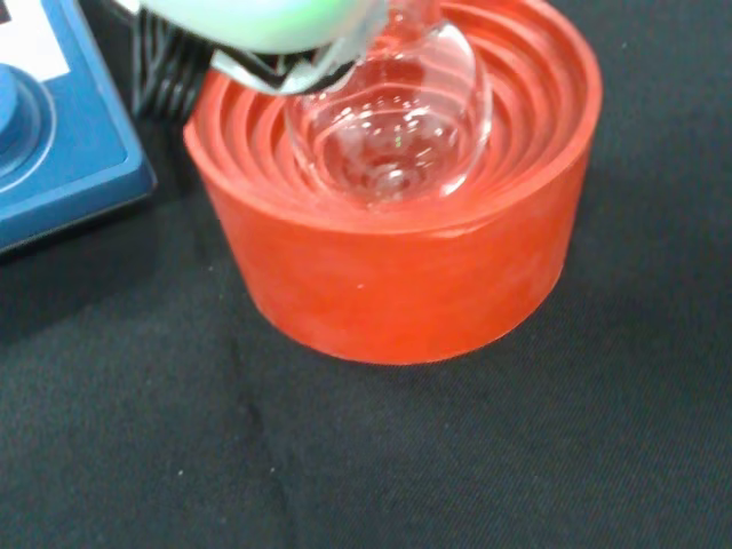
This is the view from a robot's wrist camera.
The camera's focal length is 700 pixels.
**Question:** Which is at a greater distance from the camera, point x=627, y=195 or point x=643, y=341?
**Answer:** point x=627, y=195

**Question:** Quick one: depth of point x=181, y=335?
**Answer:** 18.1 cm

**Question:** What's the distance to point x=352, y=237 from the camera position?
**Answer:** 13.4 cm

